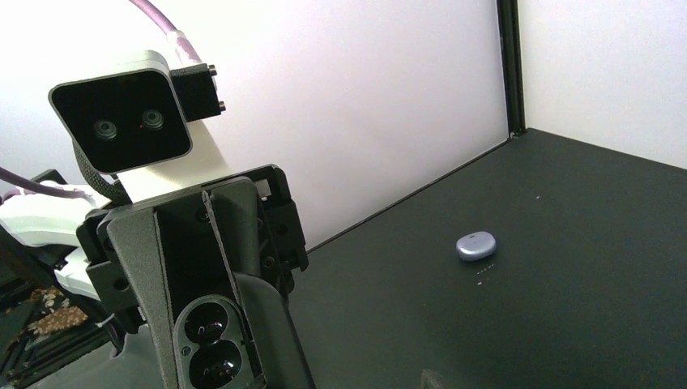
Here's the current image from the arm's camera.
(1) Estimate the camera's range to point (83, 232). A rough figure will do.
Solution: It's about 0.16 metres away.
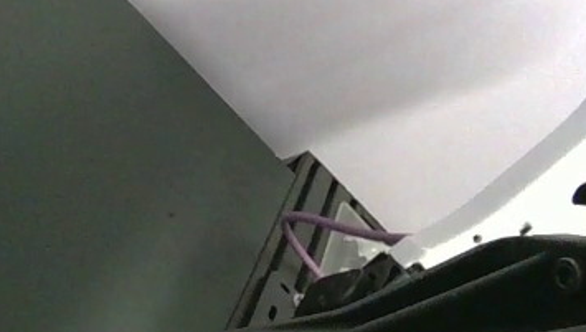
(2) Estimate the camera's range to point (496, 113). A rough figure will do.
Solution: It's about 0.70 metres away.
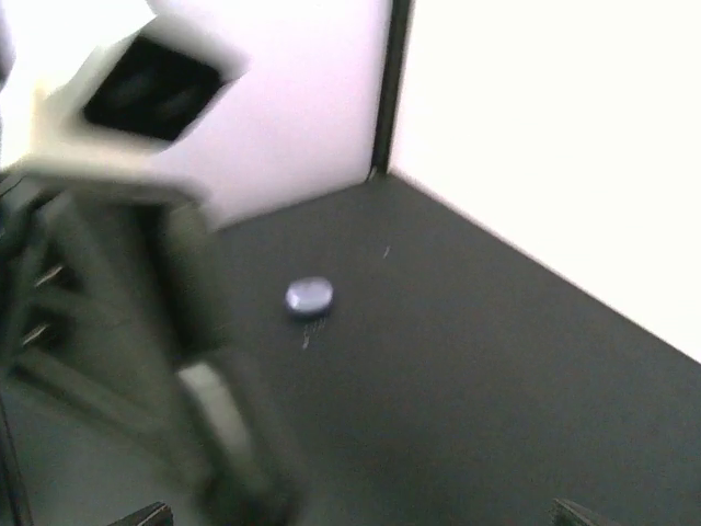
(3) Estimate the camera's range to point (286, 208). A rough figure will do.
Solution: It's about 0.82 metres away.
